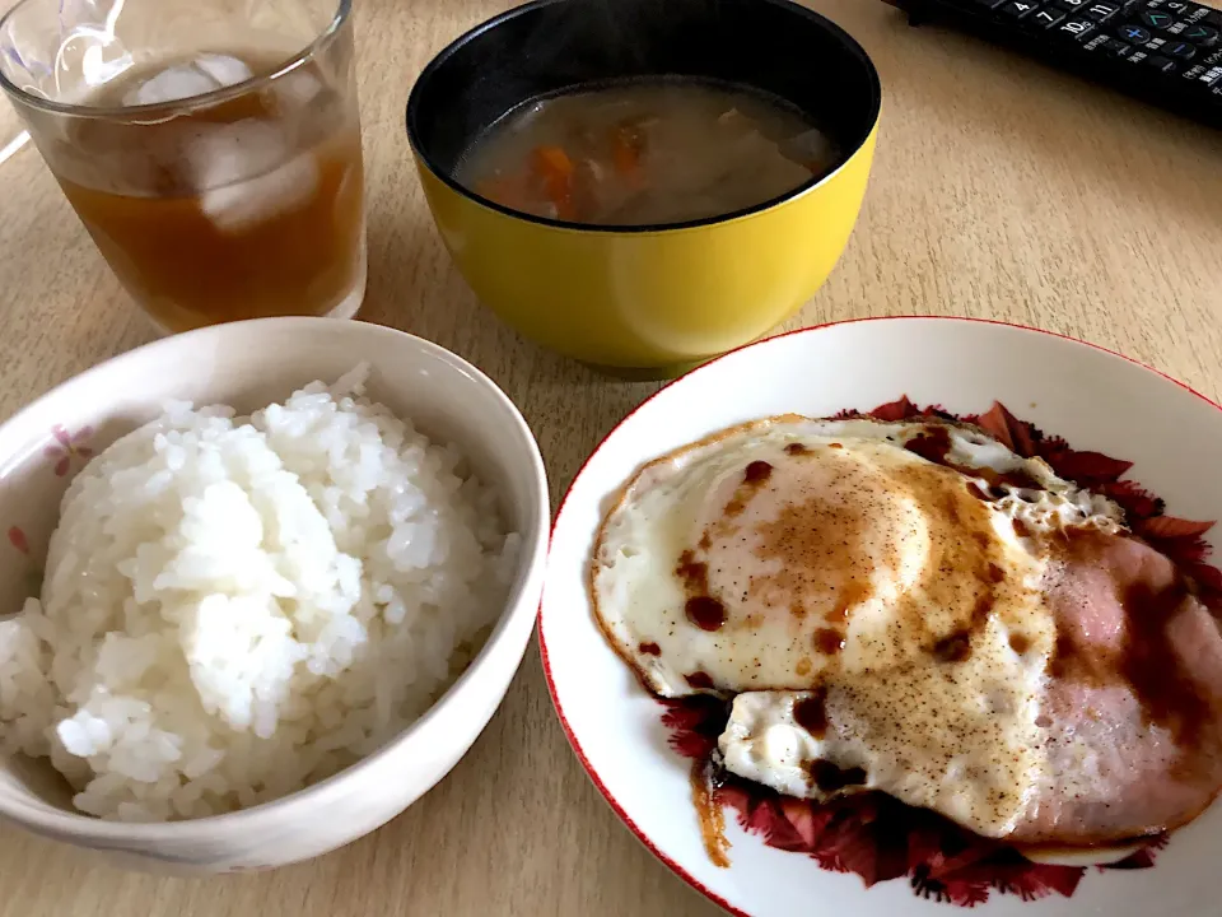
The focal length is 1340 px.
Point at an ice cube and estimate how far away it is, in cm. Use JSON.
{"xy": [189, 80], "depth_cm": 32.6}
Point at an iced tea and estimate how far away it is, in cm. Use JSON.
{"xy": [224, 190], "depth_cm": 30.4}
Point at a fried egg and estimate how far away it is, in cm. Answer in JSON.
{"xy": [850, 603], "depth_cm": 28.2}
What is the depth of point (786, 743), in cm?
26.8
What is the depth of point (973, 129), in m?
0.418
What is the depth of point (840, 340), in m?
0.324
